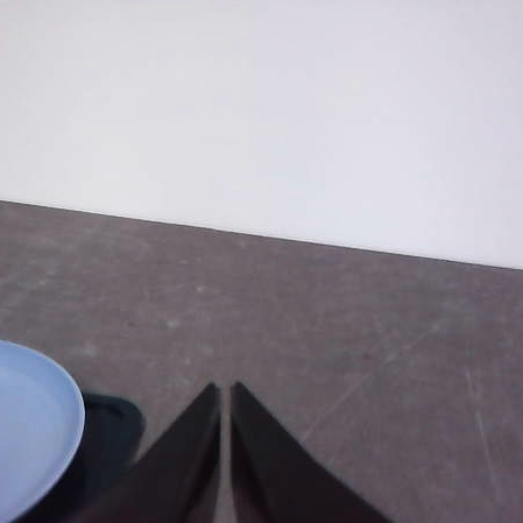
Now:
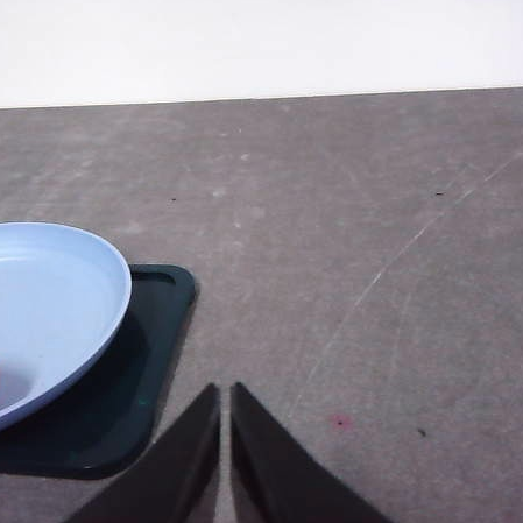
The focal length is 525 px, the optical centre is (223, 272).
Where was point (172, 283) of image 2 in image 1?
[120, 417]
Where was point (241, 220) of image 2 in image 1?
[191, 357]
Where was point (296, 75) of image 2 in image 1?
[255, 216]
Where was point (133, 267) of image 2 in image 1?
[86, 396]
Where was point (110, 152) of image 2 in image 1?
[75, 263]
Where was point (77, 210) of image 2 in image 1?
[37, 322]
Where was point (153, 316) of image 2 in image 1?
[98, 451]
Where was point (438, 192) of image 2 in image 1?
[365, 355]
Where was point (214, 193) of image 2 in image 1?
[169, 324]
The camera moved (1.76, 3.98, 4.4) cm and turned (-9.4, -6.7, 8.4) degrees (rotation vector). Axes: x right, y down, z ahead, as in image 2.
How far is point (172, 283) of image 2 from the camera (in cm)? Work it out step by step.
In image 1: (120, 417)
Lens distortion: small
With the camera's turn undone = (120, 417) rotated by (9.4, 6.7, -8.4) degrees = (200, 335)
Disparity in y = 335 - 283 = 52 px
Pixels from centre = 335 - 272 = 63 px
Depth = (focal length × move down - pixels from centre × move ahead) / disparity = (525 × 3.98 - 63 × 4.4) / 52 = (2089.5 - 277.2) / 52 = 1812.3 / 52 = 34.9 cm
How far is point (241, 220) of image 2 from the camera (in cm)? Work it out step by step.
In image 1: (191, 357)
Lens distortion: small
With the camera's turn undone = (191, 357) rotated by (9.4, 6.7, -8.4) degrees = (259, 270)
Disparity in y = 270 - 220 = 50 px
Pixels from centre = 270 - 272 = -2 px
Depth = (focal length × move down - pixels from centre × move ahead) / disparity = (525 × 3.98 - (-2) × 4.4) / 50 = (2089.5 - (-8.8)) / 50 = 2098.3 / 50 = 42.0 cm
